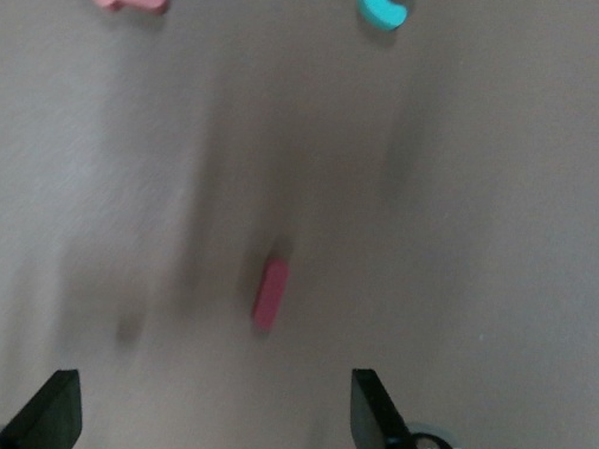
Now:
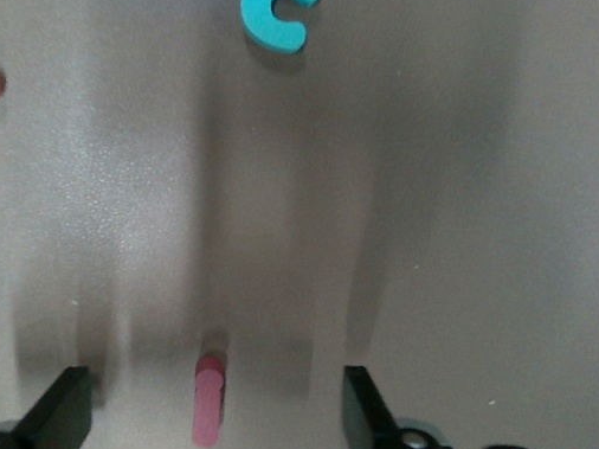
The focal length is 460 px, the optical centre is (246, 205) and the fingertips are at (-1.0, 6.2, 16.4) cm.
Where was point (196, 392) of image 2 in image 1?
[262, 285]
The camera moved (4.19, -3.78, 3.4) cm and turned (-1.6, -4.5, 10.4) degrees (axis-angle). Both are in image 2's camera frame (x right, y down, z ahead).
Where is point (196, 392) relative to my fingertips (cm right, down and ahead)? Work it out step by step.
In image 1: (262, 285)
Lens distortion: small
With the camera's turn undone = (262, 285) rotated by (1.6, 4.5, -10.4) degrees = (311, 265)
Shift in y = 265 - 392 = -127 px
Pixels from centre = 265 - 205 = 60 px
Depth = (focal length * move down - pixels from centre * move ahead) / shift = (460 * (-3.78) - 60 * 3.4) / (-127) = (-1738.8 - 204) / (-127) = -1942.8 / (-127) = 15.3 cm
Right of the camera = (x - centre x) * depth / focal length = (196 - 246) * 15.3 / 460 = -1.7 cm
Down from the camera = (y - centre y) * depth / focal length = (392 - 205) * 15.3 / 460 = 6.2 cm
From the fingertips = (right, down, depth) - fingertips = (-1.7, 6.2, 15.3) - (-1.0, 6.2, 16.4) = (-0.7, 0.0, -1.1) cm
Between the fingers? yes
